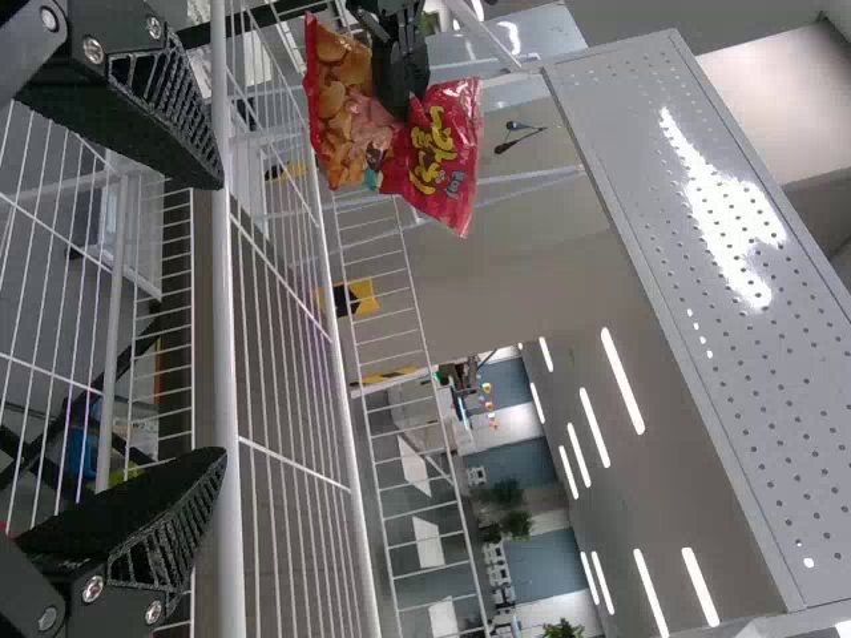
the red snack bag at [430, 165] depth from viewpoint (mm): 561
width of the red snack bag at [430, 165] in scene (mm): 92
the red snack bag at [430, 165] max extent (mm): 140
